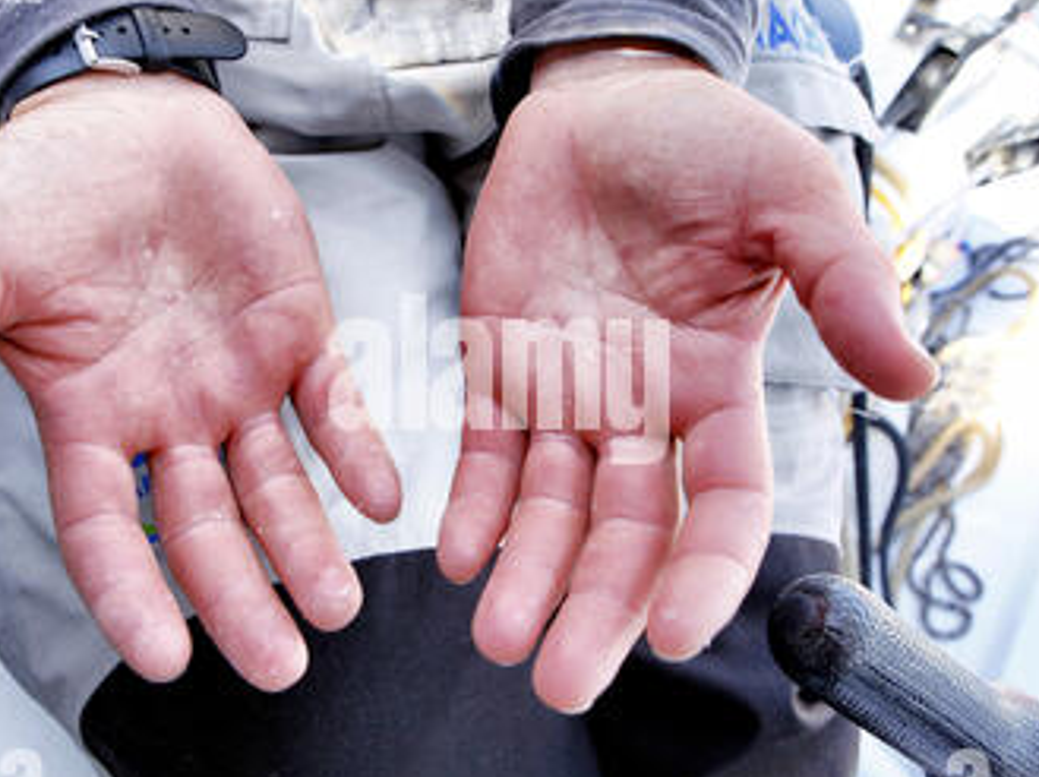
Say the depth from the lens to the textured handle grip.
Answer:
24.0 centimeters
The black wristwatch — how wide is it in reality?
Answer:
1.9 centimeters
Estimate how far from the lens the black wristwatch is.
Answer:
30.2 centimeters
